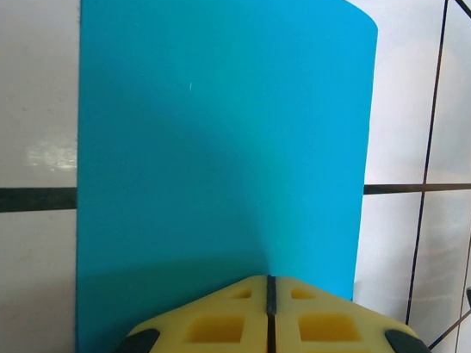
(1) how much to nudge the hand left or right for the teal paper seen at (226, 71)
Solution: Left by 1.1 centimetres.
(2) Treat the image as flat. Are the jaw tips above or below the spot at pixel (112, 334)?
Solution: Above.
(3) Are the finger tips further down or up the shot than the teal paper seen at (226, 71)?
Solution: Down.
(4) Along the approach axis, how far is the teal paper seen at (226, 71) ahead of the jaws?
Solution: 1.4 centimetres.
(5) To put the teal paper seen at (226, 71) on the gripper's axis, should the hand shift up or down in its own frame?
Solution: Up.
